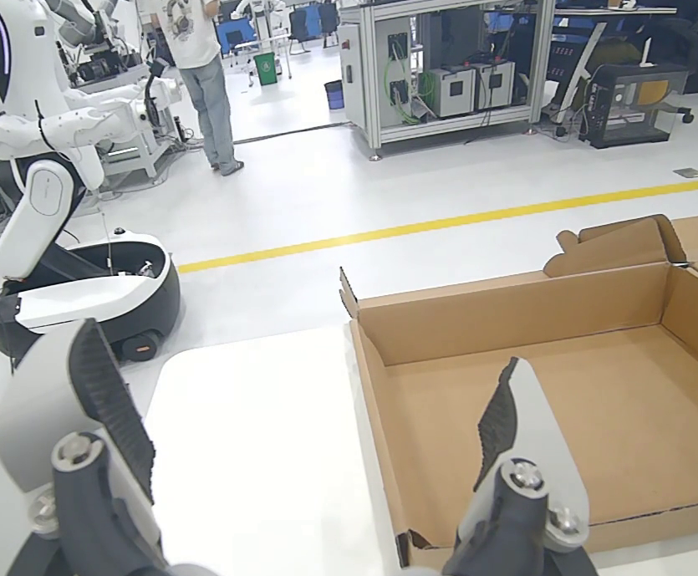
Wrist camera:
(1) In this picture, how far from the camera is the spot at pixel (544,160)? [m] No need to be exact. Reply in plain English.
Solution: I'd say 2.7 m.
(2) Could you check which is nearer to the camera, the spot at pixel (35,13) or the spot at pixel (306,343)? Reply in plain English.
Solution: The spot at pixel (306,343) is in front.
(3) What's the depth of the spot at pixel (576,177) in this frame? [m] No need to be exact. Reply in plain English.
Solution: Depth: 2.4 m.
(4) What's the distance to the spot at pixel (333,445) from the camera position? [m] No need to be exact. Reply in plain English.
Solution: Around 0.4 m.
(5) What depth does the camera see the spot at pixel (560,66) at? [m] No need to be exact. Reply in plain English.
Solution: 3.1 m from the camera.
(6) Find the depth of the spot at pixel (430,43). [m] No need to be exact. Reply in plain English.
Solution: Roughly 3.1 m.
